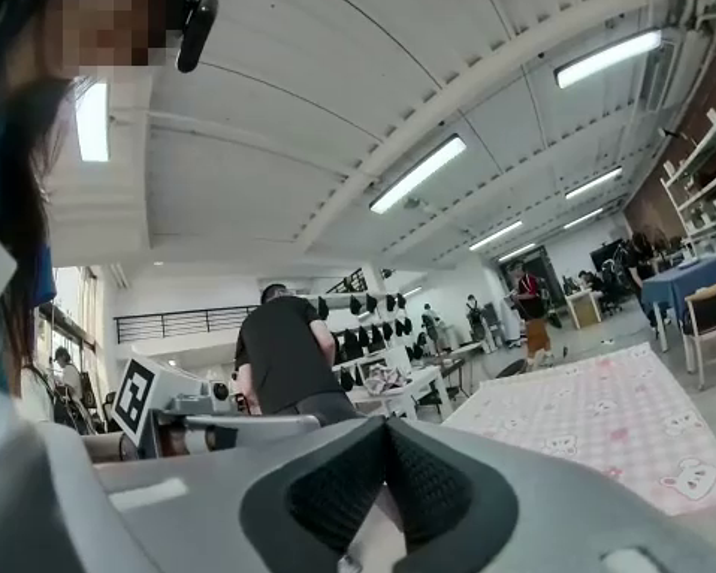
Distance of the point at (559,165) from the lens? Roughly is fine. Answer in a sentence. Relative to the camera, the point at (559,165) sits at a depth of 2.6 metres.
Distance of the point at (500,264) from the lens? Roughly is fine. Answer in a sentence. Relative to the camera, the point at (500,264) sits at a depth of 5.1 metres.
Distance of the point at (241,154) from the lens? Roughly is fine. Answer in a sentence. Relative to the camera, the point at (241,154) sits at a depth of 1.7 metres.
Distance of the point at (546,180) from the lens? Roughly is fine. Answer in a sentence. Relative to the camera, the point at (546,180) sits at a depth of 3.0 metres.
